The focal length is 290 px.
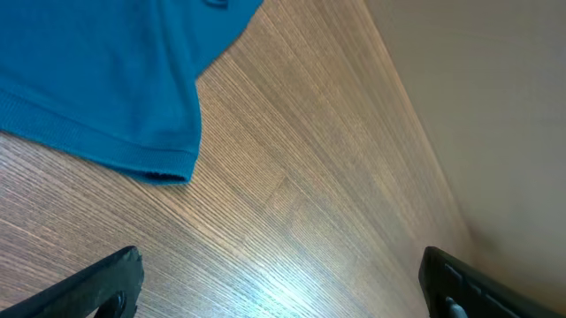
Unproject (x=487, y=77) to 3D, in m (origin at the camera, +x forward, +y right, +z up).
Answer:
(0.391, 0.281, 0.114)

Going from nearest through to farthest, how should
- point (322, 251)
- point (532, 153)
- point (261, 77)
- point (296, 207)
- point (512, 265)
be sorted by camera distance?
point (261, 77) → point (296, 207) → point (322, 251) → point (532, 153) → point (512, 265)

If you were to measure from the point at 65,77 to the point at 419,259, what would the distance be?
0.546m

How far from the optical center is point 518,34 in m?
0.334

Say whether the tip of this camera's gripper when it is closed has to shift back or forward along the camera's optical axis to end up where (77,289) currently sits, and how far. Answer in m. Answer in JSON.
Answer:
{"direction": "back", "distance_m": 0.029}

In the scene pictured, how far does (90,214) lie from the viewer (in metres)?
0.185

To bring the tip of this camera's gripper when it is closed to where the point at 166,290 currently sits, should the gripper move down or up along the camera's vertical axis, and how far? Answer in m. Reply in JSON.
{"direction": "down", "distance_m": 0.066}

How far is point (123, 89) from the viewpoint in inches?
7.31

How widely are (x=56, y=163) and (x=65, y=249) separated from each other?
0.054 metres

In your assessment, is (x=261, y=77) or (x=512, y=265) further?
(x=512, y=265)

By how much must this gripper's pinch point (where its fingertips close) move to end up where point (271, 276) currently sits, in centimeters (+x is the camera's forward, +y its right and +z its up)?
(18.8, -1.1, -8.1)

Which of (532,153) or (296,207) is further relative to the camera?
(532,153)

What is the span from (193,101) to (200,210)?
89 mm

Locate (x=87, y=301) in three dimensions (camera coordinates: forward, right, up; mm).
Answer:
(70, -48, -35)

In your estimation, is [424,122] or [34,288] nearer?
[34,288]

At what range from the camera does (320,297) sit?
0.330 meters

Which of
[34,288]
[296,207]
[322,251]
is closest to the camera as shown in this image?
[34,288]

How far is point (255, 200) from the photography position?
273 millimetres

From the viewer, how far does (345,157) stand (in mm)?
367

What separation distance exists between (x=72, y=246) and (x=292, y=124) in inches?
8.37

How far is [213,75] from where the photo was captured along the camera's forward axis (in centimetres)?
24.6

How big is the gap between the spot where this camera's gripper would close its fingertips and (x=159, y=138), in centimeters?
13.8

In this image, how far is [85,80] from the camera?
17.6cm

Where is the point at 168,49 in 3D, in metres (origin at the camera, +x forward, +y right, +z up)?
(0.200, -0.081, 0.078)

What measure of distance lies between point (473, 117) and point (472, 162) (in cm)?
11.1

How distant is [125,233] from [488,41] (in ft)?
1.473

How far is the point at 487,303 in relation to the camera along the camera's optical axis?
6.5 centimetres
